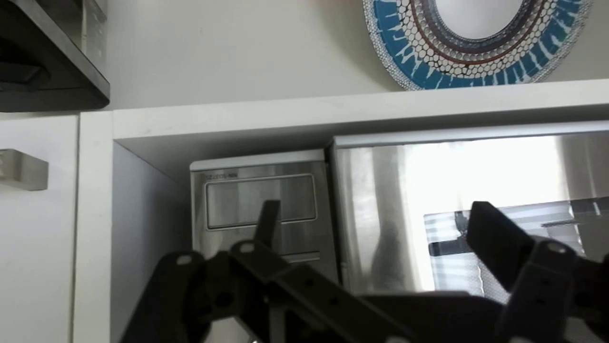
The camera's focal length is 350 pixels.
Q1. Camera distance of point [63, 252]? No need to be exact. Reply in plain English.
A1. Point [63, 252] appears at a camera distance of 20 cm.

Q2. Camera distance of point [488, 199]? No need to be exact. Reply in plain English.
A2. Point [488, 199] appears at a camera distance of 23 cm.

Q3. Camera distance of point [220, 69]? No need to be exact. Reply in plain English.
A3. Point [220, 69] appears at a camera distance of 62 cm.

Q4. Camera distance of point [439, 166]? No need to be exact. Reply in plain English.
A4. Point [439, 166] appears at a camera distance of 22 cm.

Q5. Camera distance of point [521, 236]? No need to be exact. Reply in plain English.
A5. Point [521, 236] appears at a camera distance of 13 cm.

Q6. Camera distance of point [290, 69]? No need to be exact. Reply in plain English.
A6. Point [290, 69] appears at a camera distance of 64 cm.

